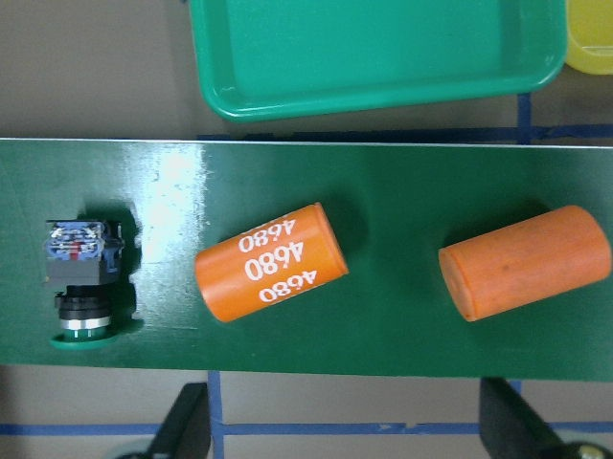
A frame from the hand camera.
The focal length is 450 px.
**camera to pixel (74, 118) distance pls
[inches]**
It's roughly 13.6 inches from the lens.

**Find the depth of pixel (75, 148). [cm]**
That's 27.8 centimetres.

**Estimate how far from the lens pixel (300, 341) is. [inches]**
Close to 11.4 inches.

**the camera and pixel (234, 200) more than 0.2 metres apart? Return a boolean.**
true

